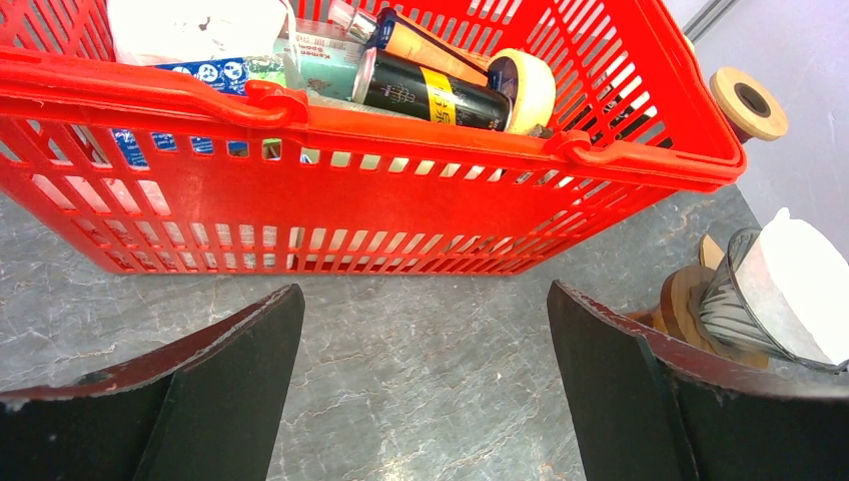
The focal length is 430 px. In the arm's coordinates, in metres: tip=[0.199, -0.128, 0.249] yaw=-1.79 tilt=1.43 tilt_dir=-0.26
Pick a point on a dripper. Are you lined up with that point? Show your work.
Dripper: pixel (746, 306)
Going straight down, the gripper lands at: (323, 413)
Gap right in the picture: about 0.241 m
Gap up in the picture: about 0.050 m
Picture right, in the arm's axes = (cos(yaw), sin(yaw)) = (cos(-1.79), sin(-1.79)) = (-0.217, -0.976)
Picture up, in the arm's axes = (-sin(yaw), cos(yaw)) = (0.976, -0.217)
Move = gap right * picture right + gap up * picture up = 0.241 * (-0.217, -0.976) + 0.050 * (0.976, -0.217) = (-0.003, -0.246) m
Goal = tip + move = (0.199, -0.128) + (-0.003, -0.246) = (0.196, -0.374) m
Distance to move = sqrt((-0.003)^2 + (-0.246)^2) = 0.246 m
Lined up (within 0.02 m)? 0.246 >= 0.02, so no
